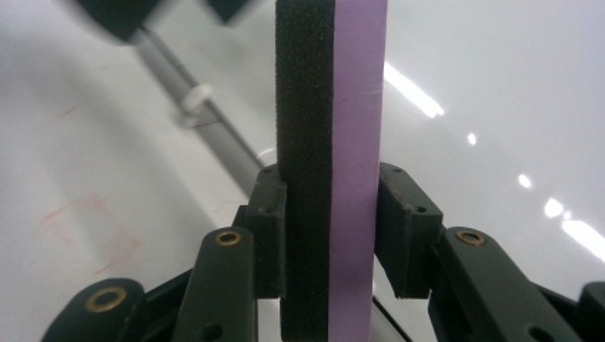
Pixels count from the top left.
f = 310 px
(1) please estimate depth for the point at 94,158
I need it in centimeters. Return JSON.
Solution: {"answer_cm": 19}
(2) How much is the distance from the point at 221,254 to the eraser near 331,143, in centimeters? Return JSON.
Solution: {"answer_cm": 4}
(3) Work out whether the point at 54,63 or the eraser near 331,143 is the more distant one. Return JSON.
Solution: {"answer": "point at 54,63"}
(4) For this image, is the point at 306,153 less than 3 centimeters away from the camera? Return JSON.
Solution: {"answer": false}
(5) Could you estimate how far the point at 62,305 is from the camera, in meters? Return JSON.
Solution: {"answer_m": 0.14}
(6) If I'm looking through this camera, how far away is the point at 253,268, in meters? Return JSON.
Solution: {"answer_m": 0.06}
